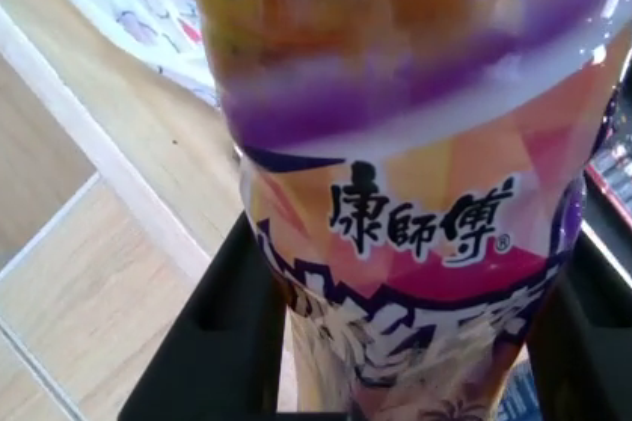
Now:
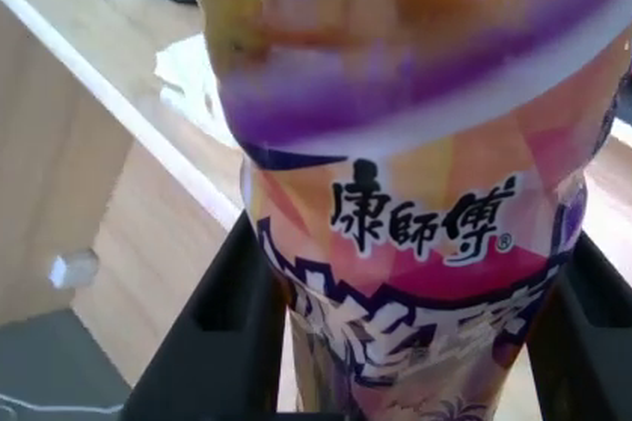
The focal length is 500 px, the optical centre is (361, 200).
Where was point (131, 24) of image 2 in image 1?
out of view
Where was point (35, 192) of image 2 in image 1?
out of view
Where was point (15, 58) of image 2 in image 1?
out of view
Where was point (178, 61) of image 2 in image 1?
out of view
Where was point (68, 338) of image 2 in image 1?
out of view
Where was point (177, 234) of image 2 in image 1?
out of view
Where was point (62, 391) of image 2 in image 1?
out of view
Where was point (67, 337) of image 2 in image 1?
out of view
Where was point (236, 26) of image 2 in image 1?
on the gripper
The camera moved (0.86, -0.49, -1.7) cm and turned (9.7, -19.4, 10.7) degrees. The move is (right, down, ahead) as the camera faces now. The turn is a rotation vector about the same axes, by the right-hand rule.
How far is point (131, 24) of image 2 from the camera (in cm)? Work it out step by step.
Match in image 1: out of view, so can't triangulate
Depth by eye ≈ 52.9 cm
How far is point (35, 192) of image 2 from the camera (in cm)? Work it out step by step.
Match in image 1: out of view, so can't triangulate
Depth by eye ≈ 106.5 cm
